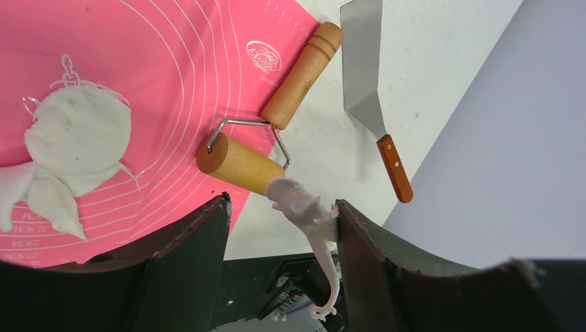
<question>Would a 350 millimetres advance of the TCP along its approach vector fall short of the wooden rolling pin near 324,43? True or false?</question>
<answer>False.</answer>
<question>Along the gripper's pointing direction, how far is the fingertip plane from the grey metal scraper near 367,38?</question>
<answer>277 millimetres.</answer>
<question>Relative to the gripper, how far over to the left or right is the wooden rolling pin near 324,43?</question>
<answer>35 millimetres to the right.</answer>
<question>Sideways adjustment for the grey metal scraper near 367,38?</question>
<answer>95 millimetres to the right.</answer>
